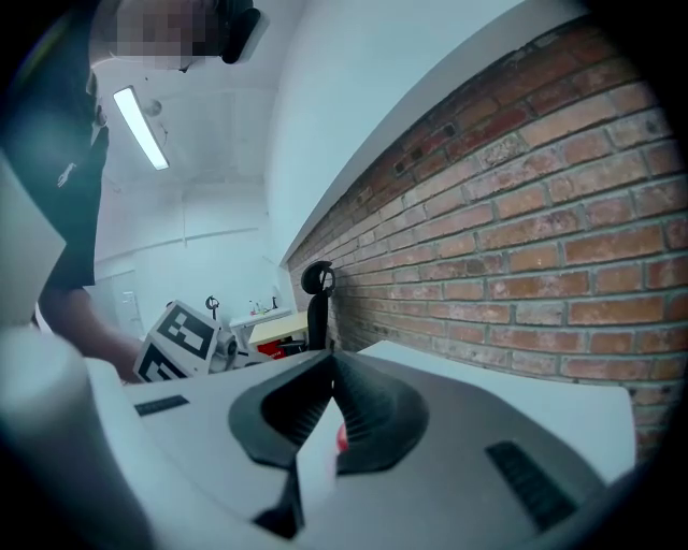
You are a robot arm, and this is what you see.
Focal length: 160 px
Need depth of the point at (313, 171) from the camera.
Answer:
69cm
How far away from the viewer does the point at (298, 309) sit?
Answer:
228cm
Camera-to-point at (417, 193) range?
Answer:
43cm
I wonder if the point at (464, 306) is further away from the camera than the point at (258, 187).
Answer:
No
Say the depth of the point at (284, 283).
Answer:
237cm
